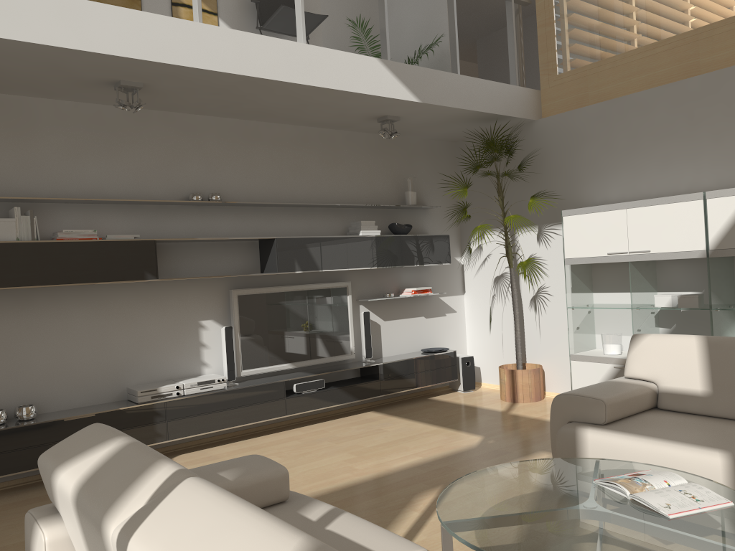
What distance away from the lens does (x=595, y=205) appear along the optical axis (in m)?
5.73

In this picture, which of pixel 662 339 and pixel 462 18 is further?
pixel 462 18

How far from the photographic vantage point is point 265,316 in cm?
547

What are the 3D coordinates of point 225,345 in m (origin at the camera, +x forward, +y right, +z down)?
(5.20, -1.16, 0.57)

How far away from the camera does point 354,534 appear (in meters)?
2.19

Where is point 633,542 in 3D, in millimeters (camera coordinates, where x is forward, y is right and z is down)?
(2126, 888, 893)

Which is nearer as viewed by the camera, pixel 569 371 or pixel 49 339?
pixel 49 339

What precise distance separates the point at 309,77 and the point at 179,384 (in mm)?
2485

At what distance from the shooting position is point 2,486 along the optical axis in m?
4.32

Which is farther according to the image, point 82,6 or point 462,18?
point 462,18

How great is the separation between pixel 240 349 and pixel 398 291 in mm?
1869

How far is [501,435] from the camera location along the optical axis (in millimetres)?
4927

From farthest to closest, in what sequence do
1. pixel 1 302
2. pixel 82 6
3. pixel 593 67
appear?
1. pixel 593 67
2. pixel 1 302
3. pixel 82 6

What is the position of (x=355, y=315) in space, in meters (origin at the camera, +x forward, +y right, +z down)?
(6.17, -0.11, 0.39)

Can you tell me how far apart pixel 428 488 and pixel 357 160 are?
3440mm

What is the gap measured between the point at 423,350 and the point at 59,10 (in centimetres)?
444

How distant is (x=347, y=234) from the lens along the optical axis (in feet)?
20.1

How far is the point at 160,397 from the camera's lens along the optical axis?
4729 millimetres

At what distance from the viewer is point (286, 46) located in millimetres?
4512

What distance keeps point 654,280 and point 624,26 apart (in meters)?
2.23

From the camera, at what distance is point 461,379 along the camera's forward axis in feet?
21.8

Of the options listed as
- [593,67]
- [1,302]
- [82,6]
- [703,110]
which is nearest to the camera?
[82,6]

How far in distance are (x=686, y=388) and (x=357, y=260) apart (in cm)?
304
